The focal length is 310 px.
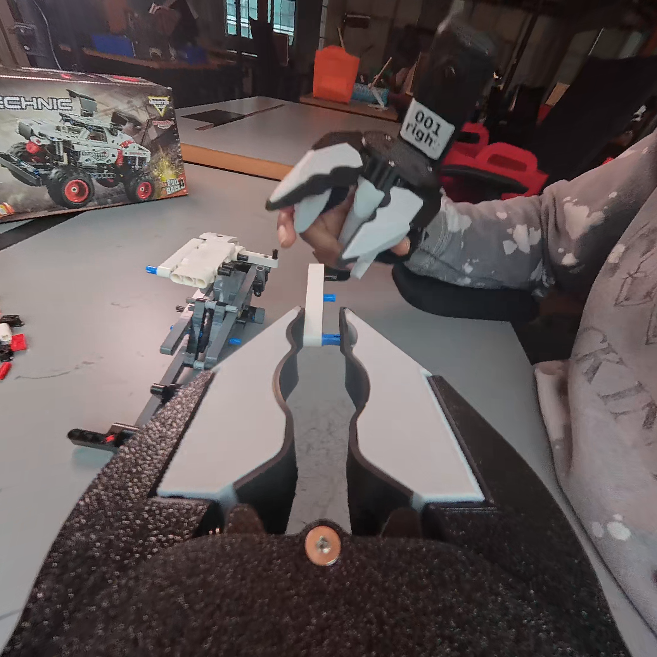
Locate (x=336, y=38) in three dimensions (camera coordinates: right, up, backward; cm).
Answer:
(10.9, 394.1, -450.5)

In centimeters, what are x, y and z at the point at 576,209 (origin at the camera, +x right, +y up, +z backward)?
(26.1, 12.3, -34.0)

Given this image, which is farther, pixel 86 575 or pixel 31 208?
pixel 31 208

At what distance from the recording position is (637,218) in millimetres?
261

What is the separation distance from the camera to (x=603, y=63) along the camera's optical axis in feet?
3.20

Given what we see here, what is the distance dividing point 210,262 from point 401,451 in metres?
0.19

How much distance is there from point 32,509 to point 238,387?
0.17 m

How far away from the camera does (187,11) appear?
9.190 ft

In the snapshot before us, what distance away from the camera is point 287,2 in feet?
14.29

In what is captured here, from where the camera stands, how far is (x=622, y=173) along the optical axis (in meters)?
0.31

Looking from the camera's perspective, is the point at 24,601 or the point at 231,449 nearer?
the point at 231,449

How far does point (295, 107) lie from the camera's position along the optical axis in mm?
1464

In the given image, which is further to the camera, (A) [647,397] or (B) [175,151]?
(B) [175,151]

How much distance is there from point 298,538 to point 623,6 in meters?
6.94

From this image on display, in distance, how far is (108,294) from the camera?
12.26 inches

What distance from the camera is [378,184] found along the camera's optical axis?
0.26 m

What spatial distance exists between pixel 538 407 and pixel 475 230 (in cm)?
20.2

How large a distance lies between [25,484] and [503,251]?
1.529 feet

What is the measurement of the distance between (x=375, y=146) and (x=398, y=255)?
0.289 feet

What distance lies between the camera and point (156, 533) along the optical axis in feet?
0.18

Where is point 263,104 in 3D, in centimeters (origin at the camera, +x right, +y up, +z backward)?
(-27.3, 92.2, -134.8)

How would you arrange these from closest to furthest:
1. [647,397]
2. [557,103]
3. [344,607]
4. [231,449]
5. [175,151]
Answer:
[344,607], [231,449], [647,397], [175,151], [557,103]

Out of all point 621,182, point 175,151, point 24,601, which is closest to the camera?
point 24,601
